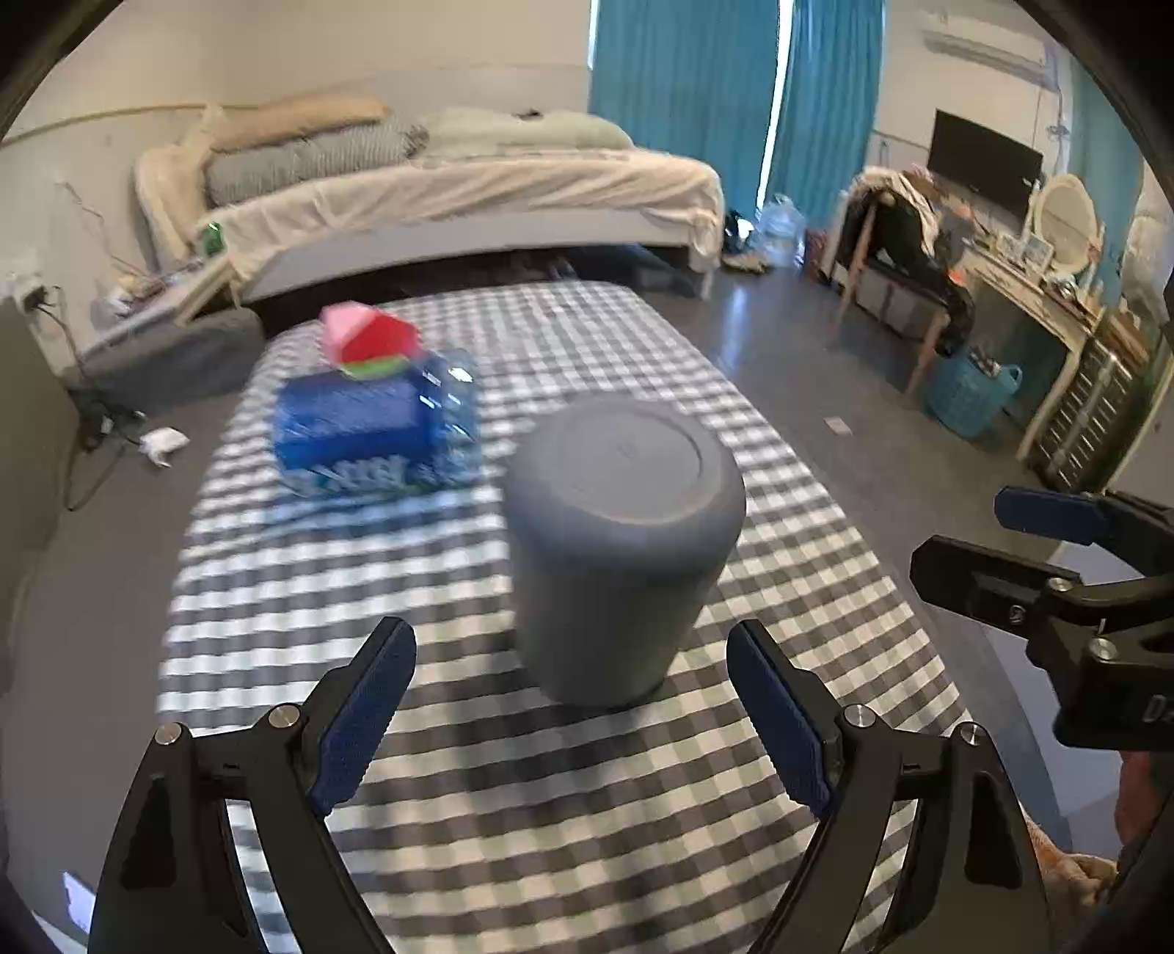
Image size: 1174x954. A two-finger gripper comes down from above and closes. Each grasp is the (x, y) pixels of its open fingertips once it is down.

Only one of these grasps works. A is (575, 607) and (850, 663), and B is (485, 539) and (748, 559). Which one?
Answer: B

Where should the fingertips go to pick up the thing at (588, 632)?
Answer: [[481, 509], [759, 564]]

